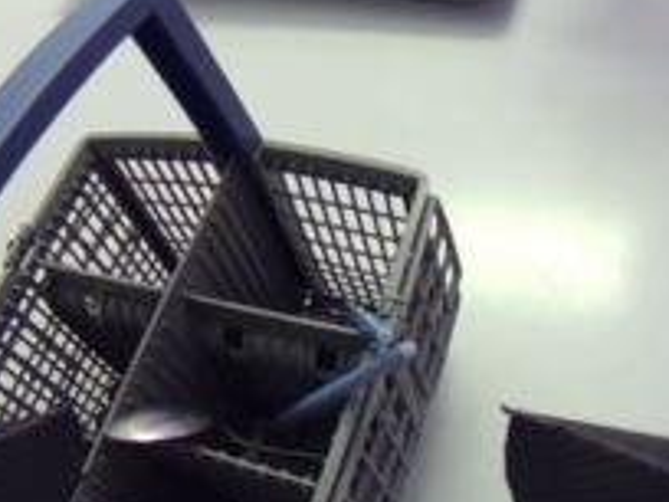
Relative to point x=539, y=451, point x=401, y=323 is further back by 5 in.
Comparing how far point x=86, y=109 and point x=523, y=441 are from the camera, the nearer is point x=523, y=441.
From the viewpoint of this photo, point x=555, y=474 is 4 in away.
The real-world distance between point x=86, y=109 and point x=523, y=441 is approximately 18 in.
In the depth comparison of point x=486, y=467 and point x=44, y=444, the closer one is point x=44, y=444.
